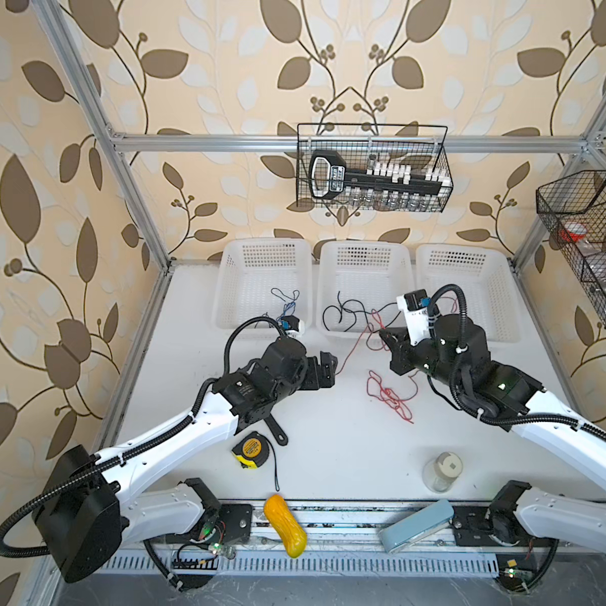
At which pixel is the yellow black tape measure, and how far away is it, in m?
(251, 452), 0.818 m
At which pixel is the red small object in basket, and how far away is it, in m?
(574, 237), 0.822 m
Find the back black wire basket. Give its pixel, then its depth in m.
(341, 166), 0.833 m
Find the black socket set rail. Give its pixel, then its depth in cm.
(329, 173), 84.8 cm
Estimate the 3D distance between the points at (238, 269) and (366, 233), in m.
0.420
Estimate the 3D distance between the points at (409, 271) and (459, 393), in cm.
53.6
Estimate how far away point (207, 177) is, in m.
1.022
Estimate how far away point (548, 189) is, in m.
0.854
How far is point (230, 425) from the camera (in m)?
0.535
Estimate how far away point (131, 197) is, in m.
1.040
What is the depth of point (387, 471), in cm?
81.9
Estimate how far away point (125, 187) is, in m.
1.015
